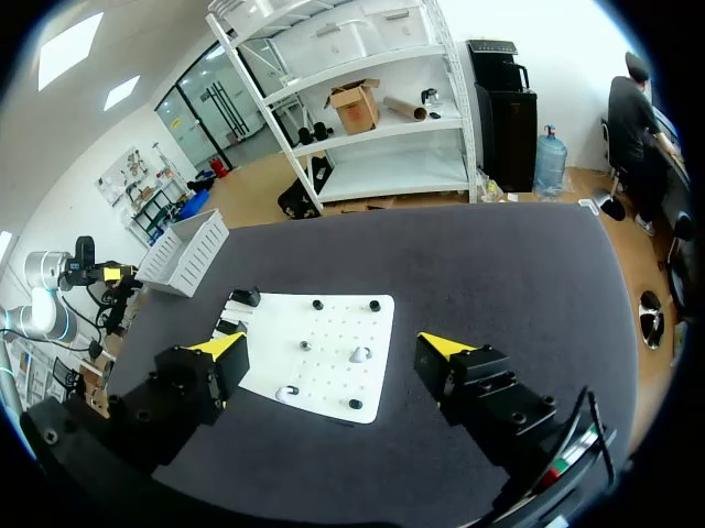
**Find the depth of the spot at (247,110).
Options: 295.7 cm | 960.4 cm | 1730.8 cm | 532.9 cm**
295.7 cm

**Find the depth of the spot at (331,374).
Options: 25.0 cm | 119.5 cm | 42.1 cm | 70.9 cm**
25.0 cm

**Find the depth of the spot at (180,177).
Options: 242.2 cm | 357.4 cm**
357.4 cm

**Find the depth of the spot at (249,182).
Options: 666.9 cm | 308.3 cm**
308.3 cm

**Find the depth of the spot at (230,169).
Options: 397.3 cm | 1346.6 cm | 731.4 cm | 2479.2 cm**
397.3 cm

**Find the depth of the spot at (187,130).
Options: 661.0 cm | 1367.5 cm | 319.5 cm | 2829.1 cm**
319.5 cm

